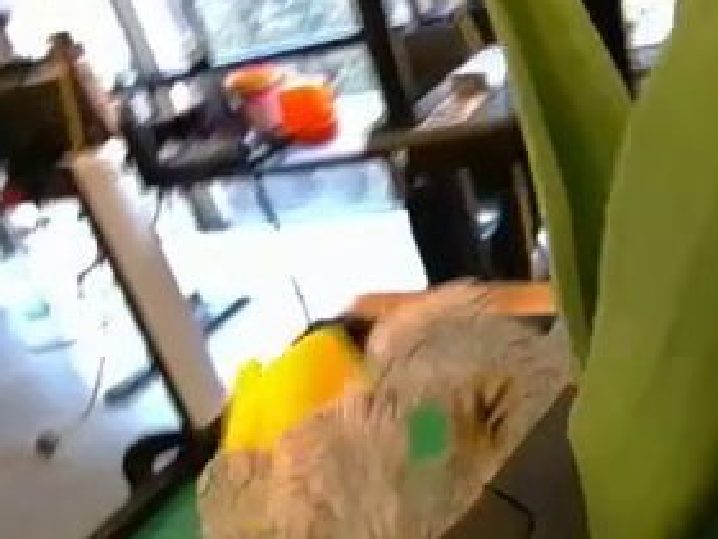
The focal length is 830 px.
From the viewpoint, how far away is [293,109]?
270.8 cm

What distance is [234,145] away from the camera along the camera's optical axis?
8.751ft

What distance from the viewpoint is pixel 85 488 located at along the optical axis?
2.703 meters

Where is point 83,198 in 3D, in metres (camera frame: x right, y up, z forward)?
(-0.731, 0.189, 2.434)

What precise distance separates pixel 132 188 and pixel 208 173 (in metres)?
0.218

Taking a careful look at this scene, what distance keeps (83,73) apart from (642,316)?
2.653 metres

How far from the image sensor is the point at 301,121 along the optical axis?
2.690m

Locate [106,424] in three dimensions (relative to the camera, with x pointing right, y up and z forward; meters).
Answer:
(-0.850, -0.538, 3.050)

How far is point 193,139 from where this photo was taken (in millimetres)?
2822

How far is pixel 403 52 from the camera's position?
3.909 ft

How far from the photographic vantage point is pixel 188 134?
9.450 ft

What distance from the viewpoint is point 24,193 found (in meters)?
2.759

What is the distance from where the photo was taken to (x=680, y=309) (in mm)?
61

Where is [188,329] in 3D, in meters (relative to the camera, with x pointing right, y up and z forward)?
(-0.497, -0.183, 2.633)
